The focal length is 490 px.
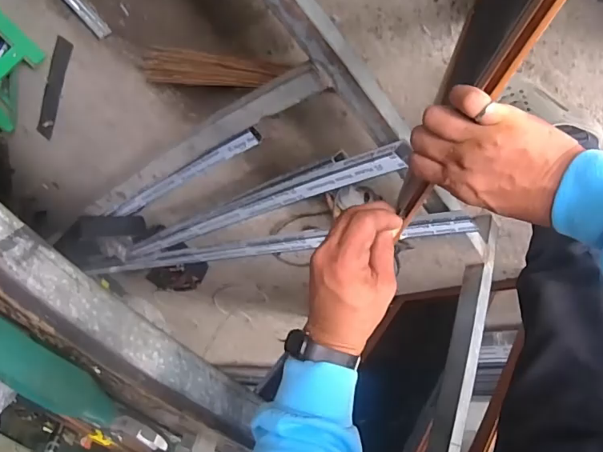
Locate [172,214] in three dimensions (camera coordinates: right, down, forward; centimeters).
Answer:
(-45.7, -4.7, 170.1)

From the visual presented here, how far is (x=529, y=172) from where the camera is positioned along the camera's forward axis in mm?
325

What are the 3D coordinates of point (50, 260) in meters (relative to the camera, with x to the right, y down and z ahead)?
(-0.237, 0.027, 0.417)

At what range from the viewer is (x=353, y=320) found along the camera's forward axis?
1.421ft

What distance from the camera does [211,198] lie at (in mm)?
1583

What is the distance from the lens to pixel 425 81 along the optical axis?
0.949 m

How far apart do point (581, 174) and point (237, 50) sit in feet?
2.998

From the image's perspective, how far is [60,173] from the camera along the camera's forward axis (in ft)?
5.928

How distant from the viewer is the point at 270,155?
1352 mm

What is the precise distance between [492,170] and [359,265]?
14.1 centimetres

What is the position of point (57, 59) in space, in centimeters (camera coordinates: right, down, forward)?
(-73.2, -49.4, 126.7)

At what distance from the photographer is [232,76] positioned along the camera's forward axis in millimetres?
1114

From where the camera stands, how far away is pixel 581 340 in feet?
1.671

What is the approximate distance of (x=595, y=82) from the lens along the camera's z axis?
0.785 metres
